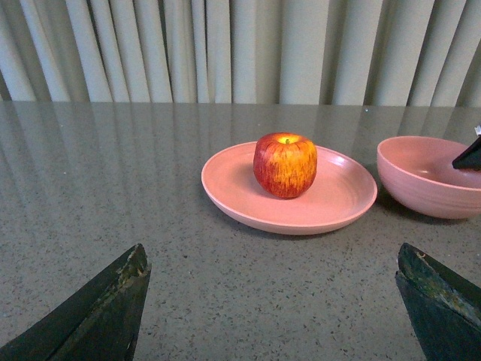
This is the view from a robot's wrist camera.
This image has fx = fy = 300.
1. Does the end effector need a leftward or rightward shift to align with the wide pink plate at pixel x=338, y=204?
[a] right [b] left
[a]
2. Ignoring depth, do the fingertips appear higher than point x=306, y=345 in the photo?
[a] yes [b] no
[a]
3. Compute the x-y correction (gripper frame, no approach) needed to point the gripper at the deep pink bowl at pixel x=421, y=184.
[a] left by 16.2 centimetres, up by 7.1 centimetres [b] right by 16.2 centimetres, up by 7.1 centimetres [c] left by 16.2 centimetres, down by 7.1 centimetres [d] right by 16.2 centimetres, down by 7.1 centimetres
[d]
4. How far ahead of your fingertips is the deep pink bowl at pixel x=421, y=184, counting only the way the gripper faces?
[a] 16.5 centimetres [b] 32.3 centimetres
[a]
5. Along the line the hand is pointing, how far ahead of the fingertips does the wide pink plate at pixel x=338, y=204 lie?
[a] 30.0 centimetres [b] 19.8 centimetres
[b]
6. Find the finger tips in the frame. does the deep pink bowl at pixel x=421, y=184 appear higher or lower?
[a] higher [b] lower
[a]
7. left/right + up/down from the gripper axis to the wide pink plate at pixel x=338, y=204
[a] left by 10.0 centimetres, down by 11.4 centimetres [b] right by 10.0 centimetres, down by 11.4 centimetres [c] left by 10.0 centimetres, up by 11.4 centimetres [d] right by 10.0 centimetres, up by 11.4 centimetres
[b]
